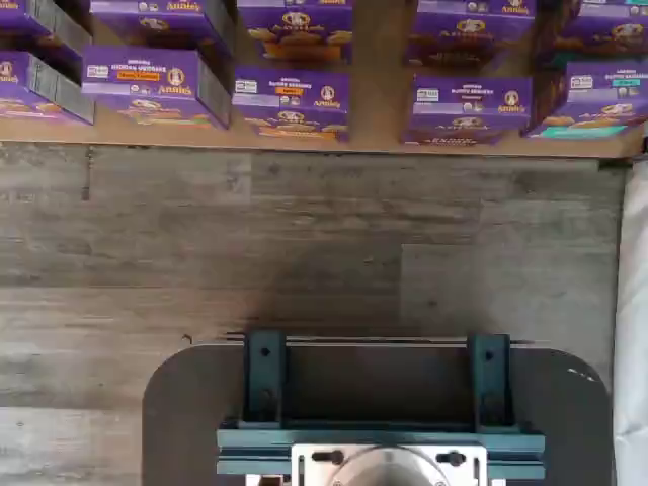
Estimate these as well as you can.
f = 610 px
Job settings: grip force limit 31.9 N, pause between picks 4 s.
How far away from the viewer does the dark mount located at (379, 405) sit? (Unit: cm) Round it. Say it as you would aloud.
Sixty-six centimetres
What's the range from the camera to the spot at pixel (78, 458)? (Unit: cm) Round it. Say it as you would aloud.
One hundred one centimetres
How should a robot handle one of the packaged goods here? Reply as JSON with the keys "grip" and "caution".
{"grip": "hold it gently by two opposite sides", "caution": "do not squeeze hard, as the thin cardboard can crush, and avoid knocking its neighbours"}
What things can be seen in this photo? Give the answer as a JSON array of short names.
["purple Annie's boxes", "brown shelf", "wood-look floor", "dark plate with rounded corners", "teal brackets", "silver metal plate with a round center"]
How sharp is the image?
Slightly soft, with small print blurry.
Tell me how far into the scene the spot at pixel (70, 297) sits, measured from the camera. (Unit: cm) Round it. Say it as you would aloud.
One hundred centimetres
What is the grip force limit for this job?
The grip force limit is 31.9 N.
